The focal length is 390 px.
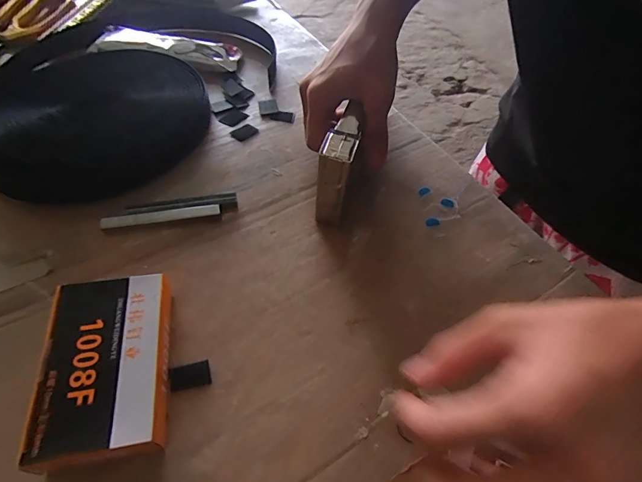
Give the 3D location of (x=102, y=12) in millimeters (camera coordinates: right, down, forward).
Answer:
(-268, -282, 495)

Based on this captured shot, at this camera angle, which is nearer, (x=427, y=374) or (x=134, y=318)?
(x=427, y=374)

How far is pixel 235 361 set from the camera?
10.43 inches

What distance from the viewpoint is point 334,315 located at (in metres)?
0.284

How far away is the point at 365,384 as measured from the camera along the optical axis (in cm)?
25.4

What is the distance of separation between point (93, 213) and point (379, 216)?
234 millimetres

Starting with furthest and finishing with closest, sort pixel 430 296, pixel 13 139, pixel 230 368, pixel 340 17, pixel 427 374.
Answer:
pixel 340 17 → pixel 13 139 → pixel 430 296 → pixel 230 368 → pixel 427 374

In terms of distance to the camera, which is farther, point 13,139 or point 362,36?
point 13,139

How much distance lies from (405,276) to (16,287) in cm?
28.2

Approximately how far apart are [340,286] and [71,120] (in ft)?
0.943

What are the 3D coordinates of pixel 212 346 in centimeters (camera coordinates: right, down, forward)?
(-7.3, 7.2, 27.0)

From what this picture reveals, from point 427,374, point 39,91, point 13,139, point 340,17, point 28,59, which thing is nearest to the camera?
point 427,374

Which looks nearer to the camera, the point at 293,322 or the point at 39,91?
the point at 293,322

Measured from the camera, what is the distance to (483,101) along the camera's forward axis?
188.1cm

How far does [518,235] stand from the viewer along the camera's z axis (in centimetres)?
32.6

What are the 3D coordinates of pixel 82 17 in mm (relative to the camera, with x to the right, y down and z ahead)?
(-285, -268, 483)

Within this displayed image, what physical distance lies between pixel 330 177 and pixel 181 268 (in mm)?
134

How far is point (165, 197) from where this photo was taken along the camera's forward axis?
1.093 ft

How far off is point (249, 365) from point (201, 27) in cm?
42.7

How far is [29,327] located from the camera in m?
0.272

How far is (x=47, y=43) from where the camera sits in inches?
18.00

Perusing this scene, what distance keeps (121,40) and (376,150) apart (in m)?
0.342

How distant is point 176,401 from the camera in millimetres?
247
